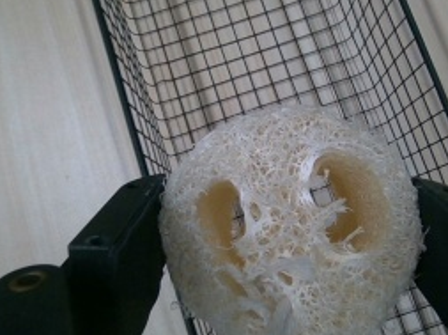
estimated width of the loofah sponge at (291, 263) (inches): 2.2
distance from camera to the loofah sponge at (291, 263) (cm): 7.7
